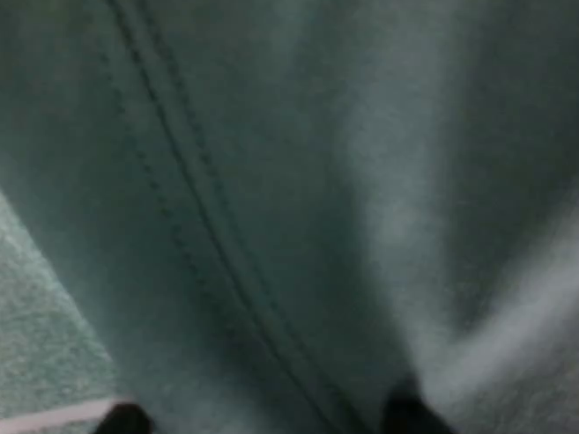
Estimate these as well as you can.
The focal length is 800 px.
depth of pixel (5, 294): 10.5 cm
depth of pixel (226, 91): 10.0 cm
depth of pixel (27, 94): 9.6 cm
